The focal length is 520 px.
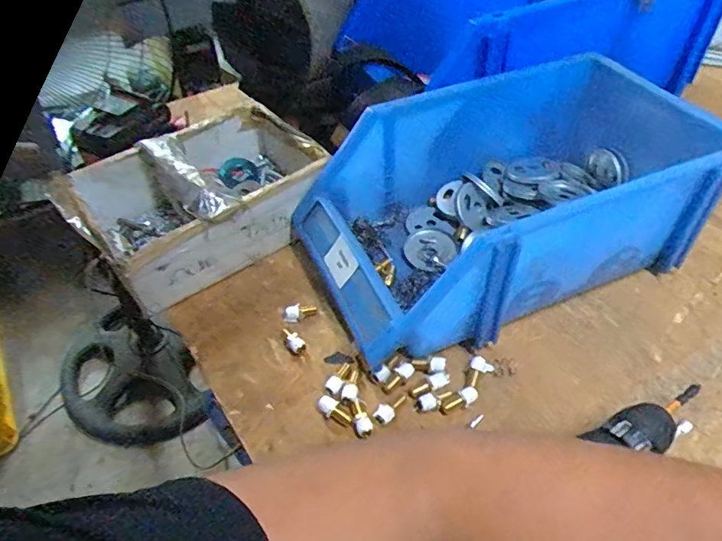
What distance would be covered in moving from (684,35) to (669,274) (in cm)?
32.9

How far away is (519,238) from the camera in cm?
34.7

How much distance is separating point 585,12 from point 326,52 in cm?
29.6

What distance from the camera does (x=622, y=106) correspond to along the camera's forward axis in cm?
50.4

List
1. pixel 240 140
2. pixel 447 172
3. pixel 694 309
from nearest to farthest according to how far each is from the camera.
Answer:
1. pixel 694 309
2. pixel 447 172
3. pixel 240 140

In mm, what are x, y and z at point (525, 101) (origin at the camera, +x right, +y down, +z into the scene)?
(165, -170, 520)

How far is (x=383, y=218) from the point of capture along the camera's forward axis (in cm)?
52.8

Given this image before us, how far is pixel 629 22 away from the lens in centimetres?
56.5

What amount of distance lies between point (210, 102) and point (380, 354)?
0.517 m

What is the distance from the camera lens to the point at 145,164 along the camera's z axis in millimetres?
525

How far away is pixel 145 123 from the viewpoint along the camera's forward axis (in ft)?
2.233

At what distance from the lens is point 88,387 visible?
4.559 feet

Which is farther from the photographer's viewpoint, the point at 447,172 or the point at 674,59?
the point at 674,59

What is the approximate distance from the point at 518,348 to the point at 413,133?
0.220 meters

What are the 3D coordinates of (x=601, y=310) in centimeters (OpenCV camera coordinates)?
(21.3, 3.6, 45.8)

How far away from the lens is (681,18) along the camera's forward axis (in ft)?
1.965

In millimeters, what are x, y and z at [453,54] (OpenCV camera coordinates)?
(89, -207, 496)

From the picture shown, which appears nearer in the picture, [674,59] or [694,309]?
[694,309]

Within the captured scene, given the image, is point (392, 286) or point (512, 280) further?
point (392, 286)

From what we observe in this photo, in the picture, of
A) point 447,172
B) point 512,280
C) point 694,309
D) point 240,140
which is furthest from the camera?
point 240,140

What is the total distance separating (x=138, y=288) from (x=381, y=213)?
0.238m

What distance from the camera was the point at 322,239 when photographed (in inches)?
18.67

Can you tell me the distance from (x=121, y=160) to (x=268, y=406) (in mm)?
282
